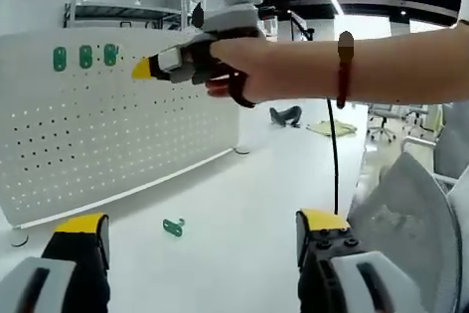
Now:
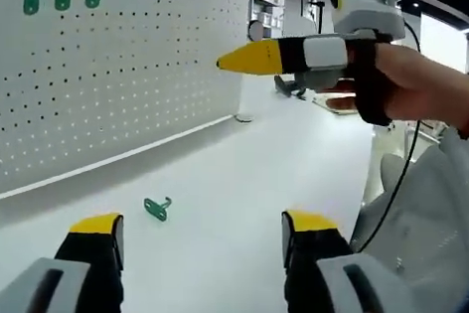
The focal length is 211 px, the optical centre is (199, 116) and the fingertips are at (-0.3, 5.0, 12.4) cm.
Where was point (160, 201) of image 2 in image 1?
[176, 222]
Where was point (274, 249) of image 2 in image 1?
[283, 260]
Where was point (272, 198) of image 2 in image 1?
[275, 215]
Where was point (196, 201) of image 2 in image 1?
[206, 221]
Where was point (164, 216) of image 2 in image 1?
[180, 233]
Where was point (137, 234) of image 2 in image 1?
[156, 250]
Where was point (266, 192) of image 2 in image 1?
[270, 210]
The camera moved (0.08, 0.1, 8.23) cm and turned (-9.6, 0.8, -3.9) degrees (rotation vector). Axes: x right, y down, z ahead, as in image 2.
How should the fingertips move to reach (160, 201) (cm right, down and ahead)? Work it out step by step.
Same point in image 1: (176, 222)
Lens distortion: too large to triangulate
Depth by eye ≈ 30.9 cm
Right of the camera ≈ -6.1 cm
Down from the camera ≈ 13.4 cm
Offset = (right, down, depth) - fingertips = (-6.1, 13.4, 30.9) - (-0.3, 5.0, 12.4) = (-5.8, 8.4, 18.5) cm
Between the fingers? no
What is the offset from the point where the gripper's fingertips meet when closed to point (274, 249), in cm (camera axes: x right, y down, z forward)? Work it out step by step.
Same point in image 1: (283, 260)
Lens distortion: too large to triangulate
Depth by eye ≈ 22.6 cm
Right of the camera ≈ 10.0 cm
Down from the camera ≈ 17.7 cm
Offset = (right, down, depth) - fingertips = (10.0, 17.7, 22.6) - (-0.3, 5.0, 12.4) = (10.3, 12.7, 10.2) cm
Between the fingers? no
